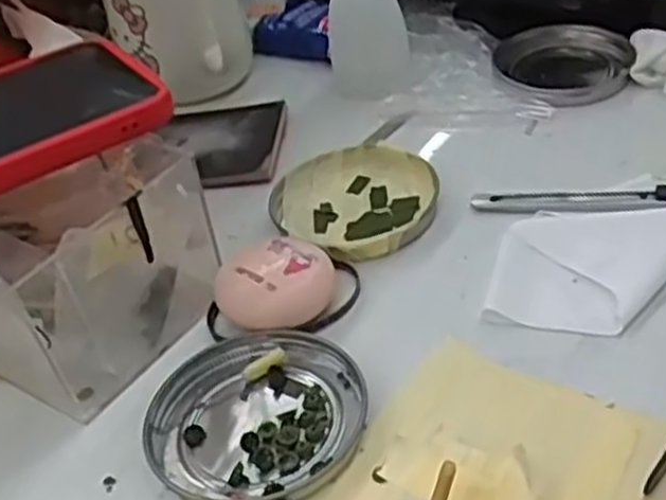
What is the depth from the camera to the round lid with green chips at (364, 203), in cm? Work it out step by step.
Edges: (272, 221), (439, 182)
True size across the view ≈ 8.2 cm
Size in pixels = sqrt((439 - 272)^2 + (221 - 182)^2) = 171 px
Focal length ≈ 850 px
Depth = focal length * true size / size in pixels = 850 * 8.2 / 171 = 40.8 cm
